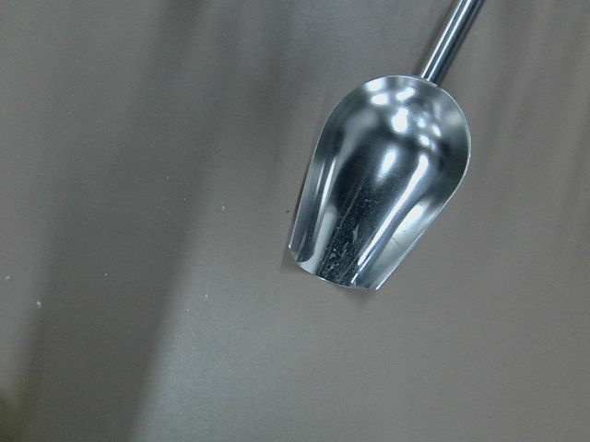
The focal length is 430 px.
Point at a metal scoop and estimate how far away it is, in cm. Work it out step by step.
Location: (390, 160)
Edges: (337, 107), (465, 171)
Apparent size = √((465 − 337)² + (171 − 107)²) = 143 px
Actual size ≈ 9.2 cm
Depth = focal length × actual size ÷ apparent size = 430 × 9.2 ÷ 143 = 27.7 cm
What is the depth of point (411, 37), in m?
0.308
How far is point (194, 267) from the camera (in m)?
0.301
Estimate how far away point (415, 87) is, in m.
0.264
